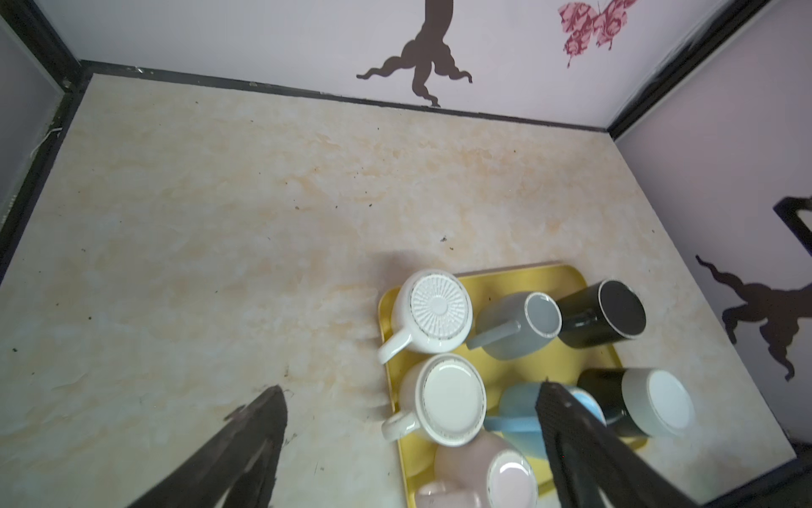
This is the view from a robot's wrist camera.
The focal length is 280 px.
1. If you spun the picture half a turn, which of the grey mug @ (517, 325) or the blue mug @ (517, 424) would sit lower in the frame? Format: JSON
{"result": "the grey mug"}
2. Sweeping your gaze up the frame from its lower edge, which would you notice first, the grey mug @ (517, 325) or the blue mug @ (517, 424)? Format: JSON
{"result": "the blue mug"}
